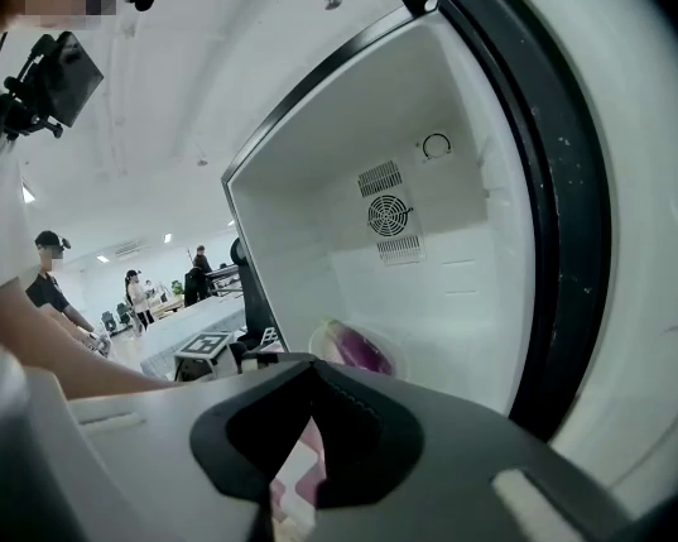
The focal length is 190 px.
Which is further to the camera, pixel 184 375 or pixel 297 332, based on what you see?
pixel 297 332

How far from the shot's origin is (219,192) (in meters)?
3.698

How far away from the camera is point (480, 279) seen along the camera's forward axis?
323mm

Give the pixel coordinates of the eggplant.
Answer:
[361, 348]

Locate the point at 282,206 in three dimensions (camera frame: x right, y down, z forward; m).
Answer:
(-0.124, -0.144, 0.399)

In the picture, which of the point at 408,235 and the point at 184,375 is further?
the point at 408,235

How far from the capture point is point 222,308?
4.257 ft

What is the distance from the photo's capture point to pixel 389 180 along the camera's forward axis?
359 millimetres

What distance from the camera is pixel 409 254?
1.289 ft

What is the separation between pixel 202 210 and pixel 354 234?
4688 millimetres

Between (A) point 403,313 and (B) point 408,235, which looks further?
(A) point 403,313

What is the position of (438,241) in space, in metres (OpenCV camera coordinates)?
(0.193, -0.055, 0.351)

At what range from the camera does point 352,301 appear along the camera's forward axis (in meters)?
0.522

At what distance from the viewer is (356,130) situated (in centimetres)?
25.7

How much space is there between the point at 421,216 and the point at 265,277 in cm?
32.5

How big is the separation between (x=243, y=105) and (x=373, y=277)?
3723mm

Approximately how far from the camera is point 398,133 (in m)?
0.287

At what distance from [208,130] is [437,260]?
410.8 cm
